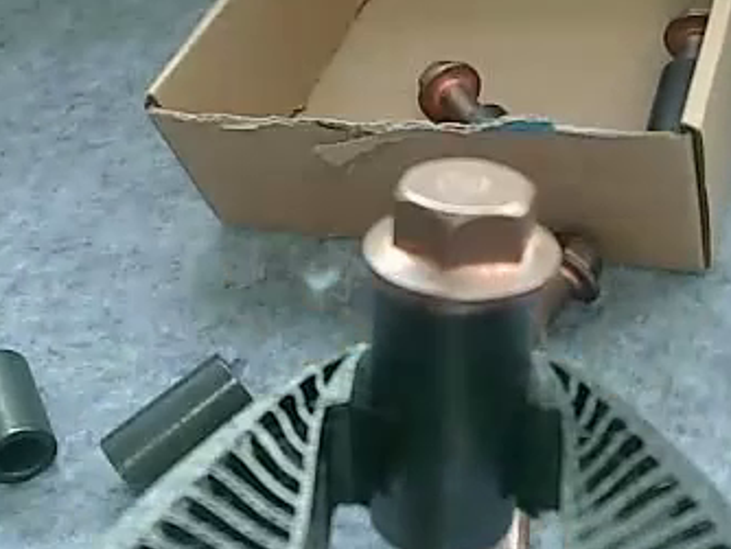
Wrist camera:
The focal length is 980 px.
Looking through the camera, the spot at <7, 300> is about 322 millimetres away.
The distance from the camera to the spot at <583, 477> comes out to 100 millimetres.
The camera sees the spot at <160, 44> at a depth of 398 millimetres.
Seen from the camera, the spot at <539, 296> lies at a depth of 109 millimetres.
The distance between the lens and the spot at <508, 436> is 115 millimetres.
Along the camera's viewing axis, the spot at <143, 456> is 246 millimetres out.
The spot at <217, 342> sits 282 millimetres from the camera.
